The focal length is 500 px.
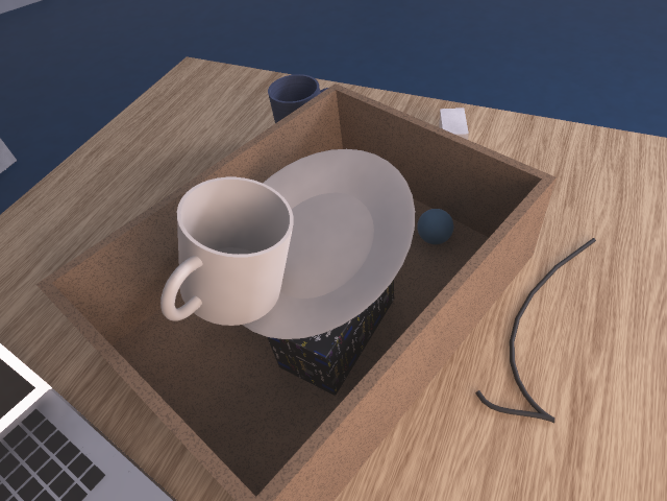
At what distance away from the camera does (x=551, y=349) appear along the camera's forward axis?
49.6 centimetres

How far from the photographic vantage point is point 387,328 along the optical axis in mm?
531

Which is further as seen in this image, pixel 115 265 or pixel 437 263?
pixel 437 263

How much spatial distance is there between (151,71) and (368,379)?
2.221m

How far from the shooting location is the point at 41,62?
239.5 centimetres

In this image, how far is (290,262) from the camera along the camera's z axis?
1.623 ft

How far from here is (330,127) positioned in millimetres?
655

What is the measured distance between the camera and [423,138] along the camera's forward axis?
570mm

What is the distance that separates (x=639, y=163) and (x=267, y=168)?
0.496 m

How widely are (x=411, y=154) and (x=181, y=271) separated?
333mm

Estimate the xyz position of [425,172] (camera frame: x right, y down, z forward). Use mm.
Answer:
(112, -94, 604)

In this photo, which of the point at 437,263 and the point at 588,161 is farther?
the point at 588,161

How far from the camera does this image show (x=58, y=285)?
474mm

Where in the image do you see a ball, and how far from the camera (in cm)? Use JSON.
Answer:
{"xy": [435, 227], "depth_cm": 56.8}

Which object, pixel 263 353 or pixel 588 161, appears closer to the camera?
pixel 263 353

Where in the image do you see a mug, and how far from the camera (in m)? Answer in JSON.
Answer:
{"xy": [229, 230], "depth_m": 0.481}

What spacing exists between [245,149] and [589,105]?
1.635 m

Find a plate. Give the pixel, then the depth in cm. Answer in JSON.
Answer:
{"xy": [338, 240], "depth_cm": 48.3}

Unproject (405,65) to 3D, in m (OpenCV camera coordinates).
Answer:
(0.302, -0.769, 2.071)

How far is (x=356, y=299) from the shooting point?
428 mm
